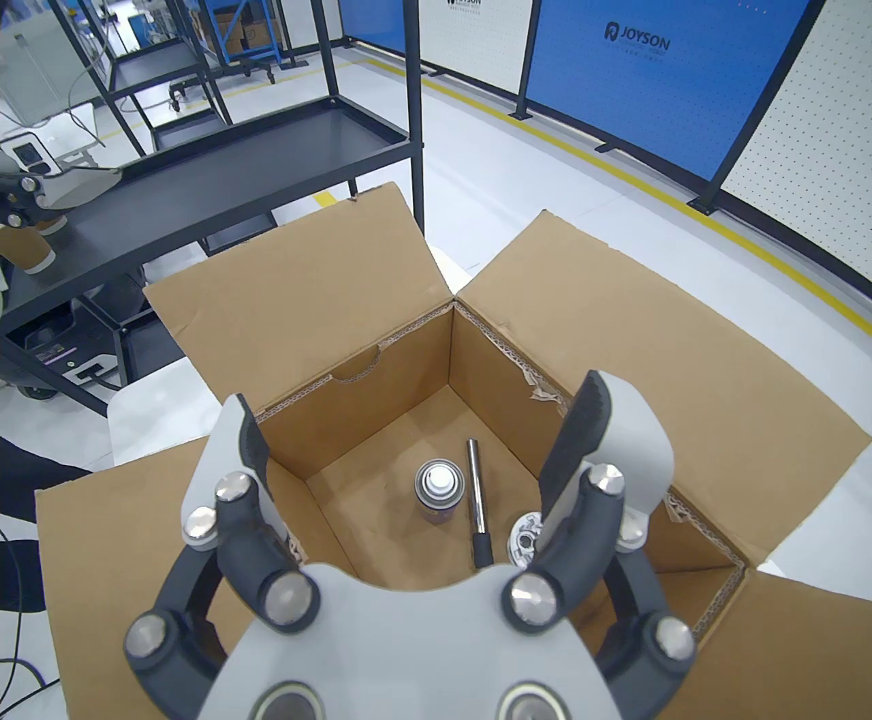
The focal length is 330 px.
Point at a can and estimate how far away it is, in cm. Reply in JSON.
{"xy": [436, 489], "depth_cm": 29.0}
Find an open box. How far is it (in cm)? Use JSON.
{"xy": [381, 402], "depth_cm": 36.2}
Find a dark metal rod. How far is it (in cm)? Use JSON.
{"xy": [477, 501], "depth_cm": 35.0}
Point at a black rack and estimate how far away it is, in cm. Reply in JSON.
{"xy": [272, 157], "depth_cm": 60.5}
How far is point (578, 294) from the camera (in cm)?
28.3
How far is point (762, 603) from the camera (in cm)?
18.0
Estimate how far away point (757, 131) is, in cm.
138.8
